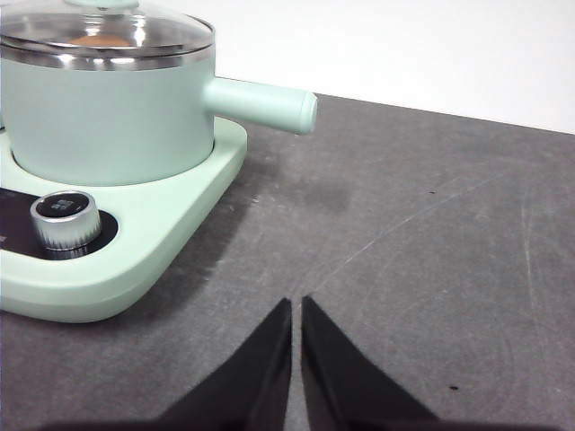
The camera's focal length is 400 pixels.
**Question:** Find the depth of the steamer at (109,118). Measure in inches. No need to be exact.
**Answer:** Roughly 10 in

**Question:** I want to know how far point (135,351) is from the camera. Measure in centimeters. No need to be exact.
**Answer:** Roughly 24 cm

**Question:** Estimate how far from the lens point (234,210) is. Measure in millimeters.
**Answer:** Roughly 373 mm

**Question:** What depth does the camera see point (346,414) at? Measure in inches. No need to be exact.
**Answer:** Roughly 3 in

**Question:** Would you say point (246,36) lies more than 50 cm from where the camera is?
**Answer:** Yes

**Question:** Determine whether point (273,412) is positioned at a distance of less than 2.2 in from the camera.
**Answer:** No

